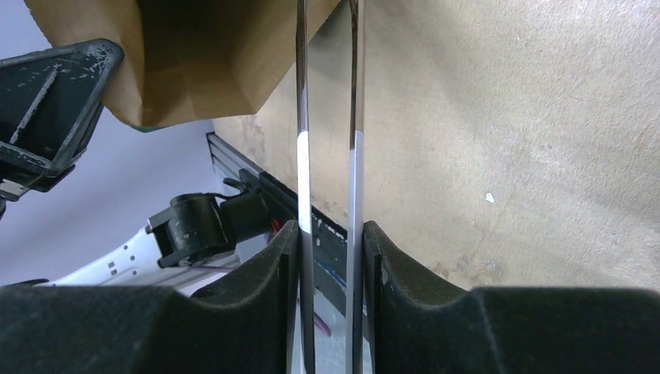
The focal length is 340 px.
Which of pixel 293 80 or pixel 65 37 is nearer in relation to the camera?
pixel 65 37

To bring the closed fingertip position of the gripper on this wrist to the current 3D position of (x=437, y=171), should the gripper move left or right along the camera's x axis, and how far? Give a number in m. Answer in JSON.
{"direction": "right", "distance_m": 0.066}

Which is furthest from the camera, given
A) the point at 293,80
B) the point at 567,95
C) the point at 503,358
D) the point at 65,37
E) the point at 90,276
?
the point at 90,276

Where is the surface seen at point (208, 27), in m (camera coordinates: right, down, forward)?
(-0.100, -0.128, 0.260)

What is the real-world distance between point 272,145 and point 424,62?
0.275 meters

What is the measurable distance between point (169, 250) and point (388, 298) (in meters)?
0.401

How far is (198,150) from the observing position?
70.3 cm

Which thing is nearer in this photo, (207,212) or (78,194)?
(207,212)

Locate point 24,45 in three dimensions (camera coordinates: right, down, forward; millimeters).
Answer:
(-462, -216, 492)

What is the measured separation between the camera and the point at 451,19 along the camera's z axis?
17.5 centimetres

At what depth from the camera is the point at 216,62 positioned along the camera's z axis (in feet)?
0.806

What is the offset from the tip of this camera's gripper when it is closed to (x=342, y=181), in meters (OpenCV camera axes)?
(0.007, -0.025, 0.170)

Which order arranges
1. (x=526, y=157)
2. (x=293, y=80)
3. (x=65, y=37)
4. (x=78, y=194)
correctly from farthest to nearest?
(x=78, y=194) → (x=293, y=80) → (x=65, y=37) → (x=526, y=157)

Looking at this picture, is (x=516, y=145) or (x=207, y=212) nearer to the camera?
(x=516, y=145)

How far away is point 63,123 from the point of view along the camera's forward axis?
19.7 cm

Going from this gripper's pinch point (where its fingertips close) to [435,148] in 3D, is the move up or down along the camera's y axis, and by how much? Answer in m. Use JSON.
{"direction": "up", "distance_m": 0.043}

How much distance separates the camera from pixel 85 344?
0.031 m

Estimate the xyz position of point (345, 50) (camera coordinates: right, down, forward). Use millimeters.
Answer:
(7, -107, 254)

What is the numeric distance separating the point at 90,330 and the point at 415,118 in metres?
0.209

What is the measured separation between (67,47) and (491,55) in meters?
0.232

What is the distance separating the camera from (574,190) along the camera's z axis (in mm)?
150

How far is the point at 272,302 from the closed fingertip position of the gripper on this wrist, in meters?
0.079

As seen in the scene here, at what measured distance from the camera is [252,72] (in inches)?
9.21

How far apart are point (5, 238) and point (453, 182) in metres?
0.732

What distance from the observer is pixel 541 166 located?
0.160m

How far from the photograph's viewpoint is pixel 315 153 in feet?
1.126

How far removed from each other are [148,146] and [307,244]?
62.8cm
